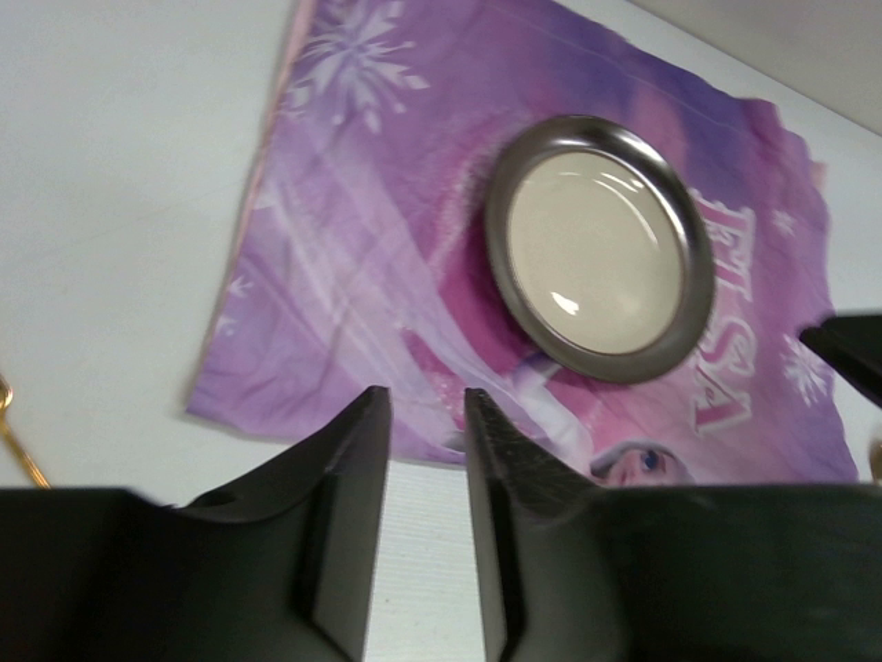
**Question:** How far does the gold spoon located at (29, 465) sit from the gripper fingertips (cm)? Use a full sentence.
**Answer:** The Euclidean distance from the gripper fingertips to the gold spoon located at (29, 465) is 25.3 cm.

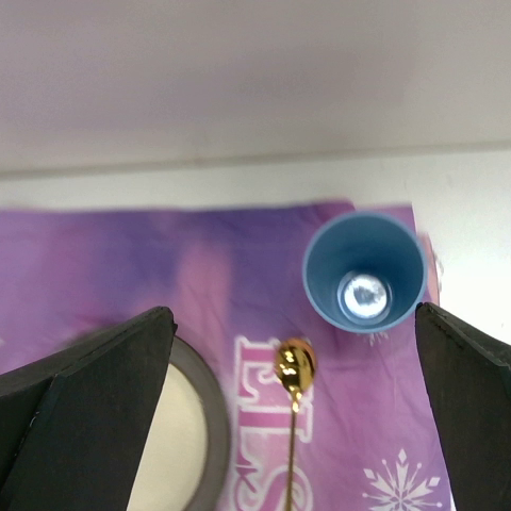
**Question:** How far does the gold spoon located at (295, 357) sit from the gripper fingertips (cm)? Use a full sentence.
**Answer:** The Euclidean distance from the gripper fingertips to the gold spoon located at (295, 357) is 25.0 cm.

